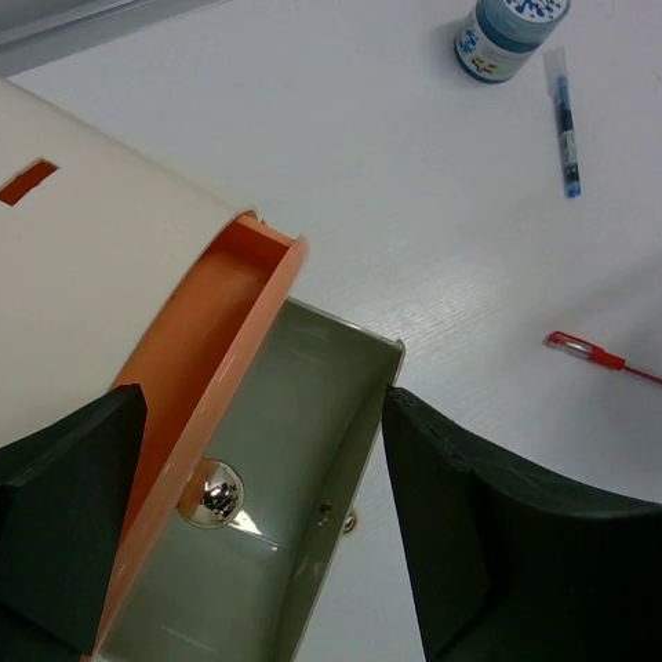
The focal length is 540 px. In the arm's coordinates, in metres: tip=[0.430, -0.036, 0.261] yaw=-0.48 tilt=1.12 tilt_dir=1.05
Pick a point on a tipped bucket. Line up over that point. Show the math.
Tipped bucket: pixel (2, 276)
Where the gripper would land: (241, 443)
Error right in the image ≈ -0.070 m
Error up in the image ≈ 0.032 m
Image right, in the arm's axes = (cos(yaw), sin(yaw)) = (cos(-0.48), sin(-0.48)) = (0.887, -0.462)
Image up, in the arm's axes = (-sin(yaw), cos(yaw)) = (0.462, 0.887)
Move = error right · image right + error up · image up = -0.070 · (0.887, -0.462) + 0.032 · (0.462, 0.887) = (-0.047, 0.061) m
New position = tip + move = (0.430, -0.036) + (-0.047, 0.061) = (0.383, 0.025) m
Distance to move = √((-0.047)² + 0.061²) = 0.077 m
Already lined up (within 0.02 m)? 0.077 ≥ 0.02, so no
